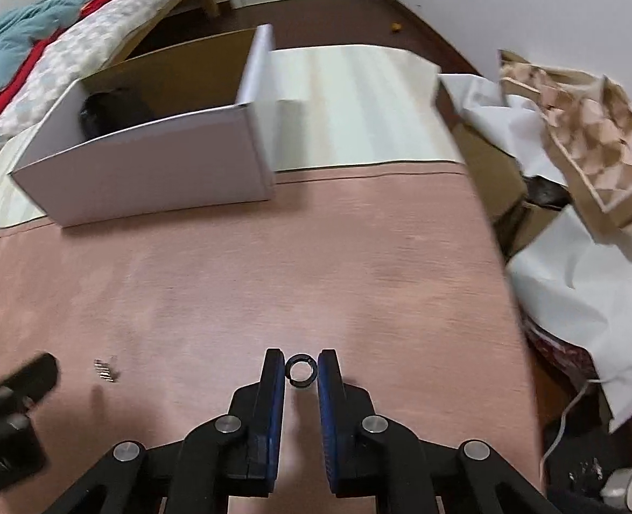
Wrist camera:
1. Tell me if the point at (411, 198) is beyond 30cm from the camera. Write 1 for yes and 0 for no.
0
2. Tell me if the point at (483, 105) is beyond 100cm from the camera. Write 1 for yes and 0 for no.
0
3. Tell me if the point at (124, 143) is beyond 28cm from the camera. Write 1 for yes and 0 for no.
0
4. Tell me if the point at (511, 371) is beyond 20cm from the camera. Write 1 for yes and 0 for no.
0
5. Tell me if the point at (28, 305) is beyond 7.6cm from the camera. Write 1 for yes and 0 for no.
1
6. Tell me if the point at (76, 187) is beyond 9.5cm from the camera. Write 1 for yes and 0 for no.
1
